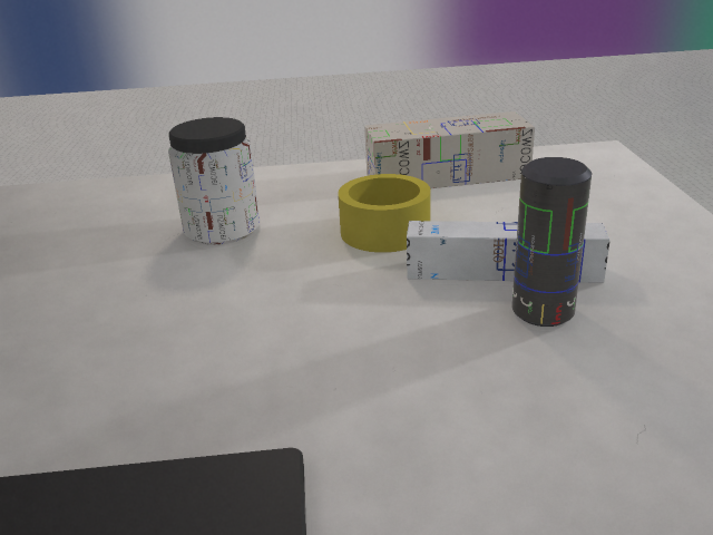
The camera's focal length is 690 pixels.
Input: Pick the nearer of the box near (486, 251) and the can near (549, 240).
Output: The can
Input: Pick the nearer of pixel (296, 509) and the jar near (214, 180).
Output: Pixel (296, 509)
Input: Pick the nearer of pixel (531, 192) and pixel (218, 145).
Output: Pixel (531, 192)
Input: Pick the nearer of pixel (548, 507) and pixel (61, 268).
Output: Pixel (548, 507)
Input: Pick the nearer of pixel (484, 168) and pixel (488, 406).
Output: Pixel (488, 406)
